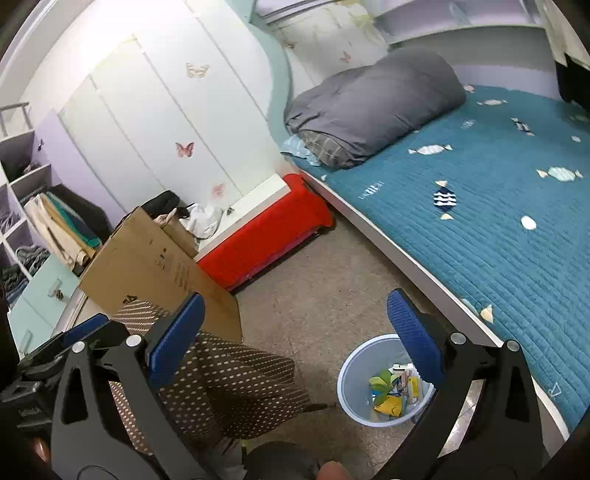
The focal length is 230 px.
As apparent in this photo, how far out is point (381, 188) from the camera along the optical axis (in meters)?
0.69

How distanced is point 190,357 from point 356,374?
0.49 meters

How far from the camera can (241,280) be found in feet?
4.39

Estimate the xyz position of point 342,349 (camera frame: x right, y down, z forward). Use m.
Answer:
(0.181, 0.478, 0.797)

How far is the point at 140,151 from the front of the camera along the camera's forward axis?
114.7 cm

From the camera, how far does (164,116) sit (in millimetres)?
1111

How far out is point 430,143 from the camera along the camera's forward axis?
716mm

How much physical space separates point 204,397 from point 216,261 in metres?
1.07

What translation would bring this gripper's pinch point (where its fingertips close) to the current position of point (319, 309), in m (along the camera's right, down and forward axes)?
(0.107, 0.340, 0.878)

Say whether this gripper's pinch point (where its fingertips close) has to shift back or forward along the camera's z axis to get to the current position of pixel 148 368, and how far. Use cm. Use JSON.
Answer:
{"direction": "back", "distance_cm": 7.5}

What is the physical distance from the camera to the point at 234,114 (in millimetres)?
1238

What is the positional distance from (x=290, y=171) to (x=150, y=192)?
970mm

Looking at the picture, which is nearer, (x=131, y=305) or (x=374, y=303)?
(x=131, y=305)

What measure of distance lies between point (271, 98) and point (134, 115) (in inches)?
35.36

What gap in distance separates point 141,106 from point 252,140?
796mm

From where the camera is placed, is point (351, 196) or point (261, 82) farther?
point (261, 82)

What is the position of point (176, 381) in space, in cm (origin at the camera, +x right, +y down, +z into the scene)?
(-13.9, 17.9, 19.2)

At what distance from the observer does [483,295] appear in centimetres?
29.1

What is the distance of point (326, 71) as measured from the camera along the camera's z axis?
123.7cm

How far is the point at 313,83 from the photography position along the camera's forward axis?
1.26 metres

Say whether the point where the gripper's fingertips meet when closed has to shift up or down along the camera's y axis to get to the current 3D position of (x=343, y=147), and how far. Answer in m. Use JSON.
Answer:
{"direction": "up", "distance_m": 0.341}

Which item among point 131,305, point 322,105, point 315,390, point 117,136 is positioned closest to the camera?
point 131,305

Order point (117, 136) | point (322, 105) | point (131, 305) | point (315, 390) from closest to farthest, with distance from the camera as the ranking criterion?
point (131, 305) → point (315, 390) → point (322, 105) → point (117, 136)

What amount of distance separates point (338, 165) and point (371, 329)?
0.67 m

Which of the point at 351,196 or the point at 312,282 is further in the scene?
the point at 312,282

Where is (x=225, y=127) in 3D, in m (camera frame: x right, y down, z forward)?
(-0.438, -0.622, 1.262)

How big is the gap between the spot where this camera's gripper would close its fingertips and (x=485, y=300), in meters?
0.38
